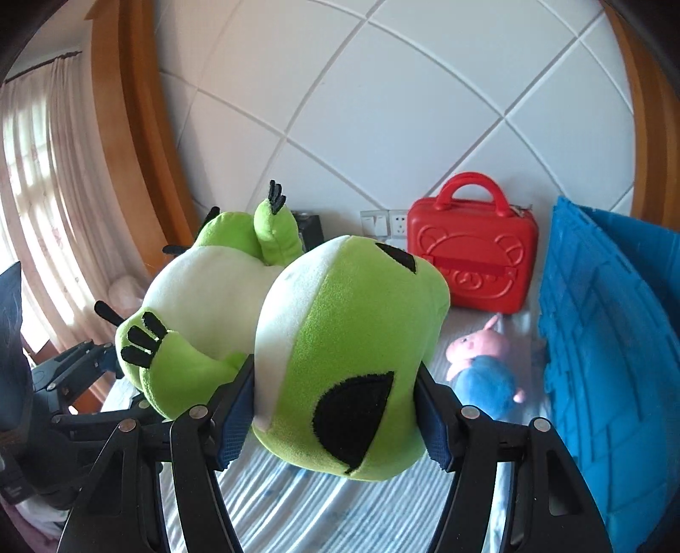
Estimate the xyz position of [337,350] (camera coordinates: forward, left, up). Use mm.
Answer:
(90, -1, -21)

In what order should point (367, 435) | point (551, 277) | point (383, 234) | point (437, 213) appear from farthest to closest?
point (383, 234) → point (437, 213) → point (551, 277) → point (367, 435)

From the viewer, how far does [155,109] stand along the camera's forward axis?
0.581 meters

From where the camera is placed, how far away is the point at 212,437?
0.064m

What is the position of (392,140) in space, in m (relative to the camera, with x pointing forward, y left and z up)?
(0.576, -0.146, 0.381)

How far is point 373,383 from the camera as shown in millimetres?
90

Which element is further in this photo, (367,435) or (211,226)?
(211,226)

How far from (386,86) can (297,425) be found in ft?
2.296

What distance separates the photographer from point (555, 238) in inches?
11.81

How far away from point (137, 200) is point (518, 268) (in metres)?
1.249

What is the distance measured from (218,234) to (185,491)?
0.481 feet

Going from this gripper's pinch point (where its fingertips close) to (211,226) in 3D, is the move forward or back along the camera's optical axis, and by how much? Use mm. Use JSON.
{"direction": "forward", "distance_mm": 32}

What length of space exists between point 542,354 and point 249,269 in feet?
1.798

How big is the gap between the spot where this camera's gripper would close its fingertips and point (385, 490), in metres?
0.303

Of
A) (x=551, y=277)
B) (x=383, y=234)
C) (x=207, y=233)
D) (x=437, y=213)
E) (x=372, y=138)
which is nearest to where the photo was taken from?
(x=207, y=233)

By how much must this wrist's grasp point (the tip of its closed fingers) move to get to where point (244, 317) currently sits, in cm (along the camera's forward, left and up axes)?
(0.0, 4.8, 2.2)

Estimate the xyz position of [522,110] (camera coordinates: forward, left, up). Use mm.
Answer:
(396, -458, 436)

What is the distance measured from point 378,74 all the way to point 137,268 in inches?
65.59

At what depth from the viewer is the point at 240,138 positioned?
69.7 centimetres

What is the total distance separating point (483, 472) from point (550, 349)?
0.379 m

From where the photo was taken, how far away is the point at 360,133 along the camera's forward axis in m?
0.591

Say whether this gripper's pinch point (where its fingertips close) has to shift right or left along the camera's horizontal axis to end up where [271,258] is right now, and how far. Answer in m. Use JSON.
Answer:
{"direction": "left", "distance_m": 0.042}

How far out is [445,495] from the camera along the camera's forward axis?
257 mm

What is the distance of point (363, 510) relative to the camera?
0.876ft

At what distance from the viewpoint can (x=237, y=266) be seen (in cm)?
14.0

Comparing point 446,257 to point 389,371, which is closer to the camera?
point 389,371

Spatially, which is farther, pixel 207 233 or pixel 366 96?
pixel 366 96
